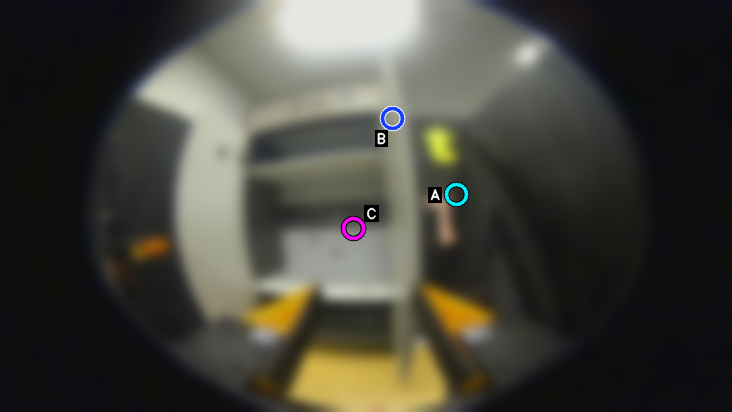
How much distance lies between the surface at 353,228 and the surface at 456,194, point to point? Looks like 65.5 centimeters.
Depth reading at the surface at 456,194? Close to 99.0 centimeters.
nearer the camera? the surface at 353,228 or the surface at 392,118 The closer one is the surface at 392,118.
